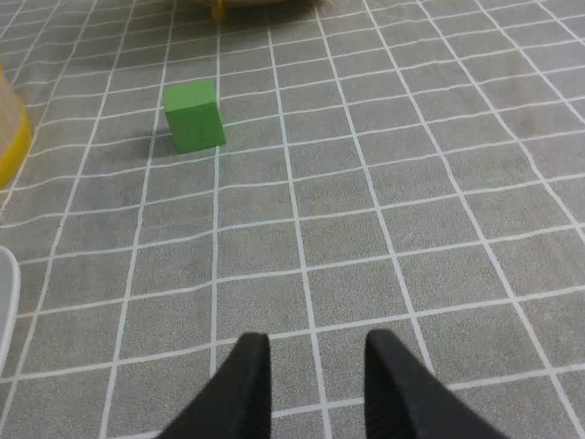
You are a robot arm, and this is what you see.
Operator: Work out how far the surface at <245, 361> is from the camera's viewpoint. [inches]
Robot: about 3.9 inches
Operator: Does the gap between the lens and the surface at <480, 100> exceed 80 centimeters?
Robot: no
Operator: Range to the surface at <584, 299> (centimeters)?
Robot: about 26.3 centimeters
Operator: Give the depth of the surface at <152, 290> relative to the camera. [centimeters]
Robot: about 30.3 centimeters
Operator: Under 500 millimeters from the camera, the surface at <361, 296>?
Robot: yes
